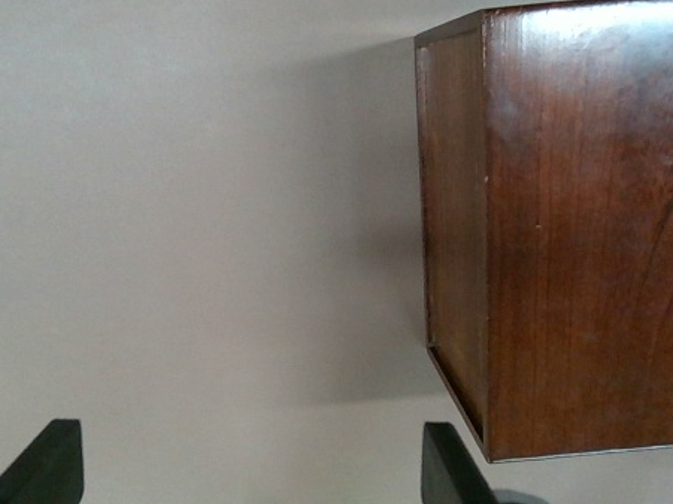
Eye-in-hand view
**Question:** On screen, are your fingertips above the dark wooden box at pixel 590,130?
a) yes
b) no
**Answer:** b

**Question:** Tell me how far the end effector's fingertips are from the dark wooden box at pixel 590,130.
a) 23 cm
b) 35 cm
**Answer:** b

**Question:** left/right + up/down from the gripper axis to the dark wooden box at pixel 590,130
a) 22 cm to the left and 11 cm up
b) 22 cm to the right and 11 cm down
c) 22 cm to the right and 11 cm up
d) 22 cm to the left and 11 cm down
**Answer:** c

